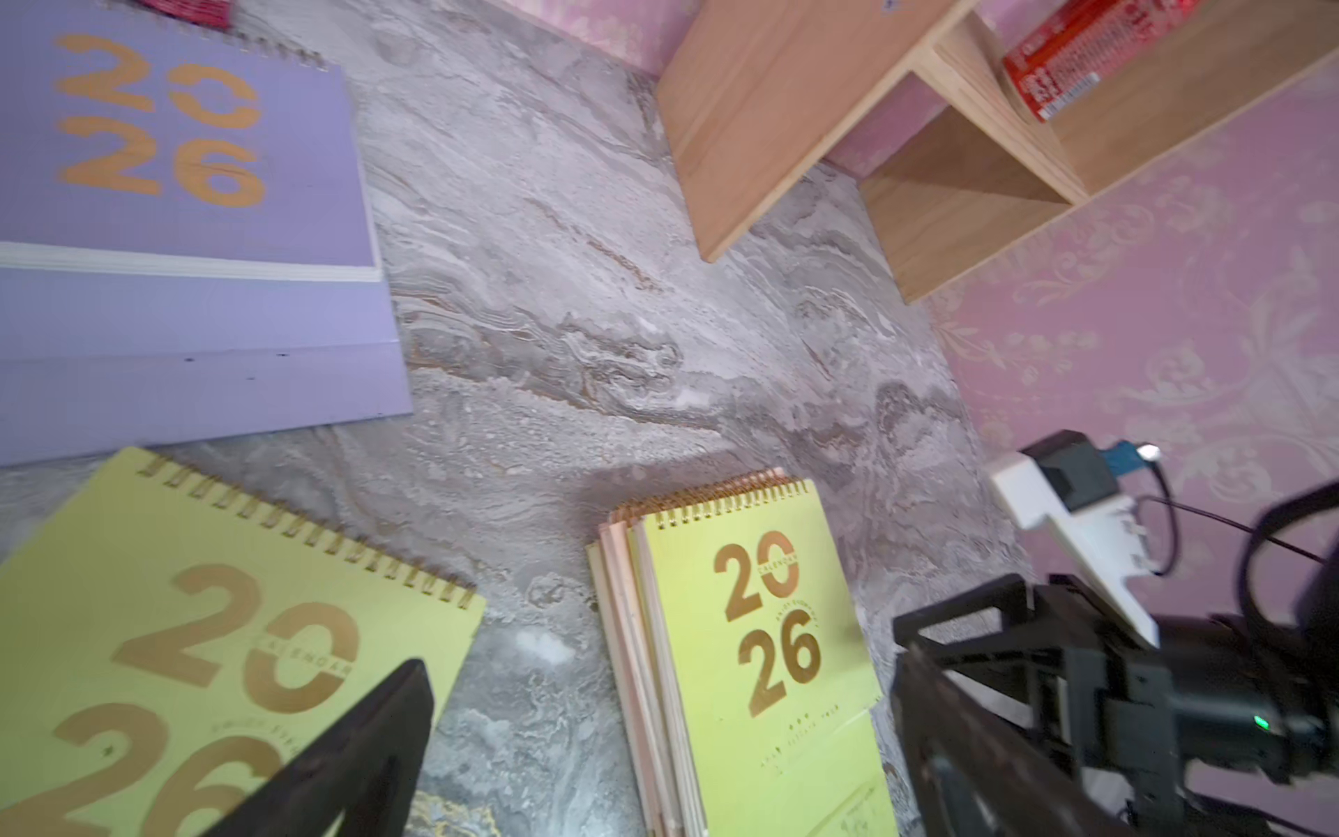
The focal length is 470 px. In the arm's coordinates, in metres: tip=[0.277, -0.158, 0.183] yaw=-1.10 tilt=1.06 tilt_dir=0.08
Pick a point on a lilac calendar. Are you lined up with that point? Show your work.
Lilac calendar: at (197, 315)
Going straight down, the gripper lands at: (461, 670)
Offset right in the image: about -0.139 m
Offset up in the image: about 0.134 m
Image right, in the arm's axes = (cos(yaw), sin(yaw)) = (cos(-1.10), sin(-1.10)) = (0.454, -0.891)
Image up, in the arm's axes = (-sin(yaw), cos(yaw)) = (0.891, 0.454)
Move = offset right * image right + offset up * image up = -0.139 * (0.454, -0.891) + 0.134 * (0.891, 0.454) = (0.056, 0.185) m
Goal = tip + move = (0.277, -0.158) + (0.056, 0.185) = (0.333, 0.027) m
Distance to move = sqrt(0.056^2 + 0.185^2) = 0.193 m
Lined up (within 0.02 m)? 0.193 >= 0.02, so no
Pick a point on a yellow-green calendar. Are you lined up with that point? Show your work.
Yellow-green calendar: at (202, 623)
Going straight down, the gripper lands at: (461, 670)
Offset right in the image: about -0.097 m
Offset up in the image: about 0.015 m
Image right, in the arm's axes = (cos(yaw), sin(yaw)) = (cos(-1.10), sin(-1.10)) = (0.454, -0.891)
Image up, in the arm's axes = (-sin(yaw), cos(yaw)) = (0.891, 0.454)
Move = offset right * image right + offset up * image up = -0.097 * (0.454, -0.891) + 0.015 * (0.891, 0.454) = (-0.031, 0.093) m
Goal = tip + move = (0.277, -0.158) + (-0.031, 0.093) = (0.246, -0.065) m
Distance to move = sqrt((-0.031)^2 + 0.093^2) = 0.098 m
Lined up (within 0.02 m)? 0.098 >= 0.02, so no
